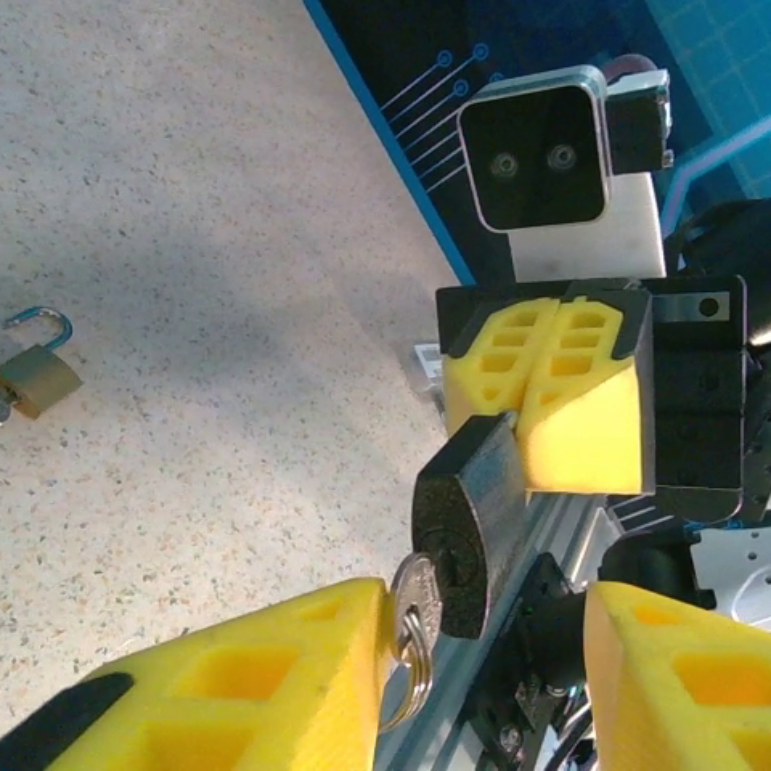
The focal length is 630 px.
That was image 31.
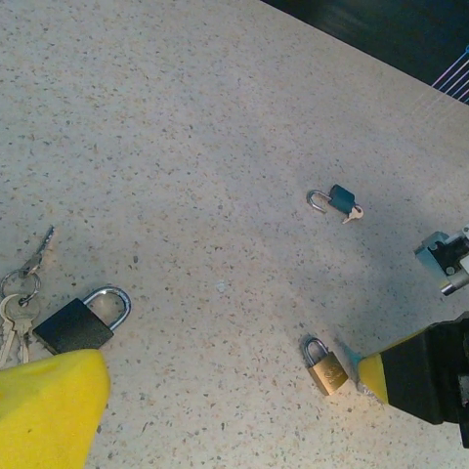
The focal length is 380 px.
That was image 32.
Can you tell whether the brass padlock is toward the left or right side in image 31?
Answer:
left
